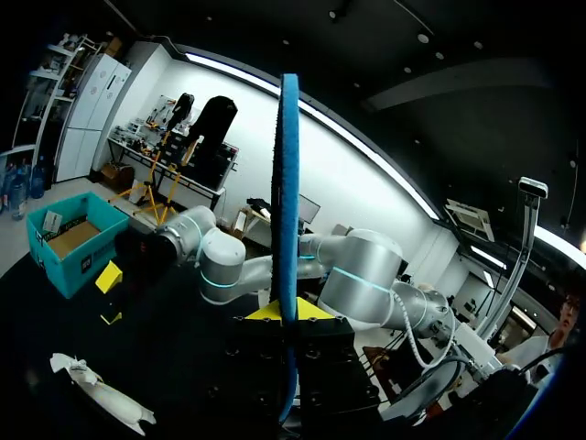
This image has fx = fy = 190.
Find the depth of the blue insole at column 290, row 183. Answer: 7.0 centimetres
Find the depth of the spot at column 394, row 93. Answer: 174.7 centimetres
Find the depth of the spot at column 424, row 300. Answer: 38.0 centimetres
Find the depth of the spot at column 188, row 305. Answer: 60.2 centimetres
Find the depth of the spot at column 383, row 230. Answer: 382.8 centimetres
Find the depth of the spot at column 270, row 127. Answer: 286.9 centimetres
